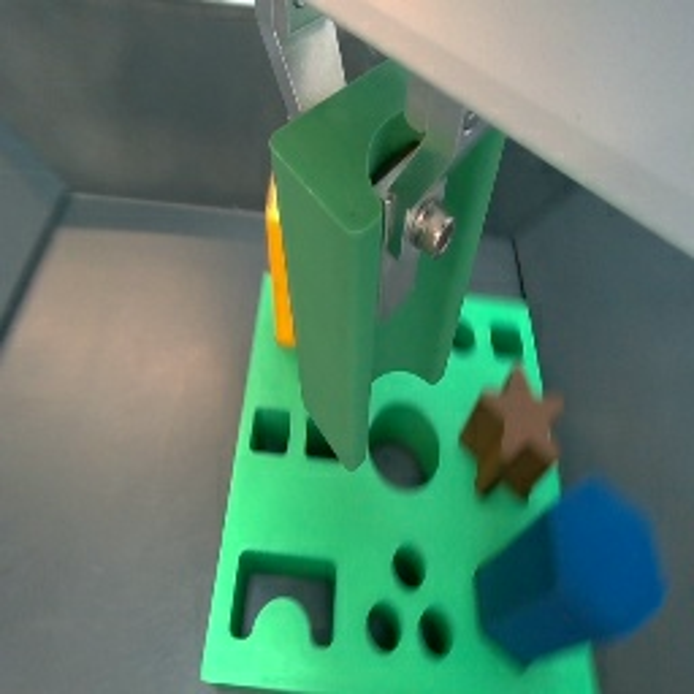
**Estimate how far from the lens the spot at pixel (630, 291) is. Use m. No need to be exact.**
I'd estimate 0.35 meters.

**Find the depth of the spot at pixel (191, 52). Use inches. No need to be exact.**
Approximately 15 inches.

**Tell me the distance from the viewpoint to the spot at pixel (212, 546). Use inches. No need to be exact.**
Looks like 12 inches.

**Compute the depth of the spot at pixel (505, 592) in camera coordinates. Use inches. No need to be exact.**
About 9 inches.

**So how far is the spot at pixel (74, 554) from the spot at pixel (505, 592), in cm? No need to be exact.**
I get 29 centimeters.

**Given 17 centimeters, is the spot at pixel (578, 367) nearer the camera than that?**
No.

